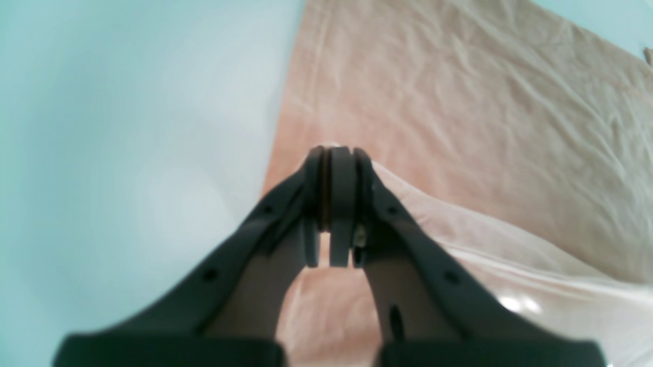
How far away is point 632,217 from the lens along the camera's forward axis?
0.778 feet

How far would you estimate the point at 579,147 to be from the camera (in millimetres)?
239

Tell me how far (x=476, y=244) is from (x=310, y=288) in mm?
123

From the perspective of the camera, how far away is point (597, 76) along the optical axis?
0.262 meters

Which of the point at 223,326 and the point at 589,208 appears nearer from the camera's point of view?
the point at 223,326

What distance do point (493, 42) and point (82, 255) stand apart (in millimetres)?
331

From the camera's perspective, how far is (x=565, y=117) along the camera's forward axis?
0.796 feet

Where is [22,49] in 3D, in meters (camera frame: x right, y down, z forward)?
(-0.179, -0.079, 0.155)

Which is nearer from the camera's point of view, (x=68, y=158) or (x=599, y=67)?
(x=68, y=158)

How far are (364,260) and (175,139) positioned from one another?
0.136 metres

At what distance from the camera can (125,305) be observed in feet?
0.472

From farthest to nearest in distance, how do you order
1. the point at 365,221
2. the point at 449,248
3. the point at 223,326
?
the point at 449,248 → the point at 365,221 → the point at 223,326

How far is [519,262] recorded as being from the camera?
0.202m

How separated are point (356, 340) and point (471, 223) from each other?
11.5cm

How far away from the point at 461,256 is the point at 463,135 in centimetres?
9.2

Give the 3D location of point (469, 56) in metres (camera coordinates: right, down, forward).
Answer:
(0.115, -0.110, 0.232)

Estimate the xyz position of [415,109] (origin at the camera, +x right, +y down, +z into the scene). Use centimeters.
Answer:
(6.3, -5.8, 21.1)

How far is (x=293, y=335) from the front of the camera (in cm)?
16.2

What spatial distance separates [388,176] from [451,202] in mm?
51

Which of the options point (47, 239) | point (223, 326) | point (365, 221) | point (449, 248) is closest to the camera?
point (223, 326)

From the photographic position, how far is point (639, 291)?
21.7cm

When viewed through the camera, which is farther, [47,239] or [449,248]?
[449,248]

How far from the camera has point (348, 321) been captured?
0.168 meters
